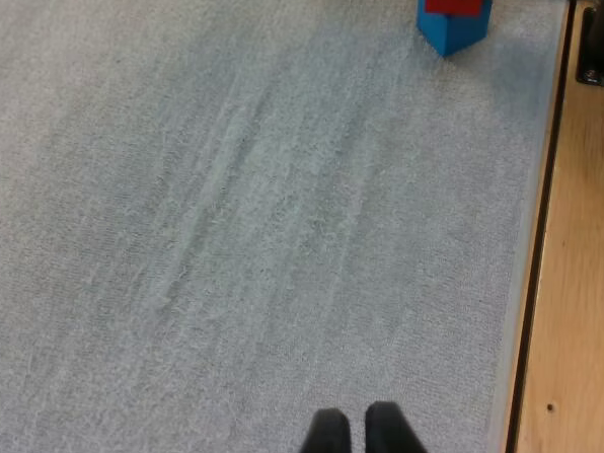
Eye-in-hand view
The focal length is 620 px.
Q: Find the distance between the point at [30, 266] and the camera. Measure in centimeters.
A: 43.4 cm
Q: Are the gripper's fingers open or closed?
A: Nearly closed, with a small gap
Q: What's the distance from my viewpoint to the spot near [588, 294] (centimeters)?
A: 37.4 cm
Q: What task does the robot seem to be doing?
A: Possibly picking up or stacking blocks
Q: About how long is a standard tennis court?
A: A standard tennis court is about 24 metres long.
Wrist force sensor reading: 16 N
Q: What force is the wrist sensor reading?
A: The wrist force sensor reads 16 N.
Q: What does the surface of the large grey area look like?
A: Fuzzy, with faint streaks
